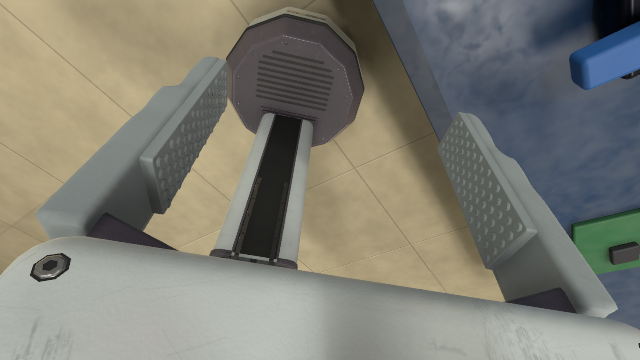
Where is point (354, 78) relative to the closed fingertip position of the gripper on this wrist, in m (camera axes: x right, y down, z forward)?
(0.118, -0.342, 0.984)

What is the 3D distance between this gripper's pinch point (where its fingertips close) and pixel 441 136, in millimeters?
433

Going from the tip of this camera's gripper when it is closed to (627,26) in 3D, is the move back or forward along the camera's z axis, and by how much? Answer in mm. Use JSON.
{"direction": "forward", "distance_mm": 214}

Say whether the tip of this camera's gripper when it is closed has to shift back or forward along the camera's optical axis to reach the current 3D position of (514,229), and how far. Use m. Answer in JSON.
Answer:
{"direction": "back", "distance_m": 0.050}

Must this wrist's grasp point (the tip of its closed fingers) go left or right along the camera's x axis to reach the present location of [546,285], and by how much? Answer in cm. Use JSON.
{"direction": "right", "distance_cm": 5.2}

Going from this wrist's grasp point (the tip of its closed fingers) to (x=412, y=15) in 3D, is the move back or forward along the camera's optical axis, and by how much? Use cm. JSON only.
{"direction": "forward", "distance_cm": 26.1}

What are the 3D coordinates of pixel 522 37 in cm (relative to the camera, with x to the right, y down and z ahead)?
(27.5, -19.4, 41.4)

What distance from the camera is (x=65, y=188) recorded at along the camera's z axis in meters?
0.07

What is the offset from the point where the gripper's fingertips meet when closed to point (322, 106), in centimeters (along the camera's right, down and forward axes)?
(0.0, -24.9, 102.8)

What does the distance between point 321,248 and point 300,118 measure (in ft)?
4.12

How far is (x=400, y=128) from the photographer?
1505 mm

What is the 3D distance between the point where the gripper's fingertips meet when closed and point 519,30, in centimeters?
40.6

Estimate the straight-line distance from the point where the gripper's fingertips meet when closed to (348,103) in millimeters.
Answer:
1051

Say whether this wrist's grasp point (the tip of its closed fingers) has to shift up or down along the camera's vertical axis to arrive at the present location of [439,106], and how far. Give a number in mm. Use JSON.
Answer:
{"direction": "up", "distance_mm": 84}

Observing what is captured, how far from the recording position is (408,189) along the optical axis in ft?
5.82

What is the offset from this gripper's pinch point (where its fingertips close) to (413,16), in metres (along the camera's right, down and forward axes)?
(0.114, -0.183, 0.261)

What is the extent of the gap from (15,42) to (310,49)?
1328mm

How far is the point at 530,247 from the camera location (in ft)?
0.30

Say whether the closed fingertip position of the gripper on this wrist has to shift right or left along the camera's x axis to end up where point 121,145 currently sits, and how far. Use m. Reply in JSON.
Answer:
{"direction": "left", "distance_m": 0.061}

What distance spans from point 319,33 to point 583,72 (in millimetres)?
827
